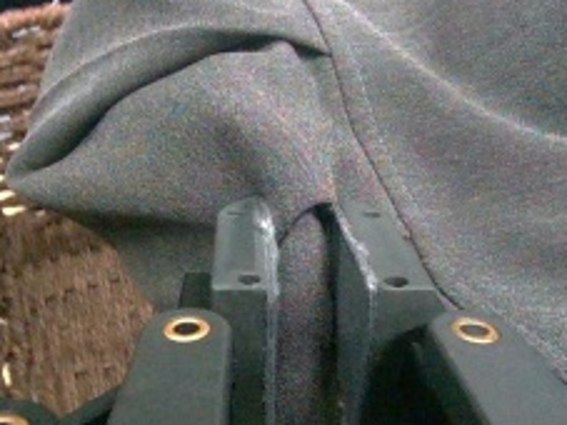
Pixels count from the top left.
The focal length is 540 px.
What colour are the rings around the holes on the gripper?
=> The rings are a brassy gold colour.
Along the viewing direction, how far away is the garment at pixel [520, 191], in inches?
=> 4.6 inches.
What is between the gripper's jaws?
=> A fold of grey fabric is between the jaws.
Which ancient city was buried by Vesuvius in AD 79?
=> Pompeii
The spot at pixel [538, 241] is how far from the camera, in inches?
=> 4.4 inches.
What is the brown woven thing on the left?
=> A wicker-style basket
